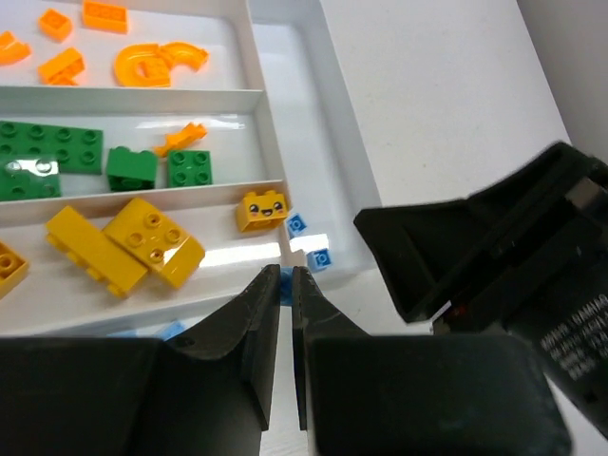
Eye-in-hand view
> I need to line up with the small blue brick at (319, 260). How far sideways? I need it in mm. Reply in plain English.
Looks like 17 millimetres right.
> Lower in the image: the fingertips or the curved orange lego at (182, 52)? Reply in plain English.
In the image, the fingertips appear lower than the curved orange lego at (182, 52).
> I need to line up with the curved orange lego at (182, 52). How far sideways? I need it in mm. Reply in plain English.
Looks like 97 millimetres left.
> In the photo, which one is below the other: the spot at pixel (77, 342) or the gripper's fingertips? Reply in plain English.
In the photo, the spot at pixel (77, 342) is below the gripper's fingertips.
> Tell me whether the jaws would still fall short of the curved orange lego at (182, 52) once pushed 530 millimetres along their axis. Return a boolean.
False
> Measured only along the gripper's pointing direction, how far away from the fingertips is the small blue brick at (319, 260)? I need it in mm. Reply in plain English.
About 95 millimetres, forward only.
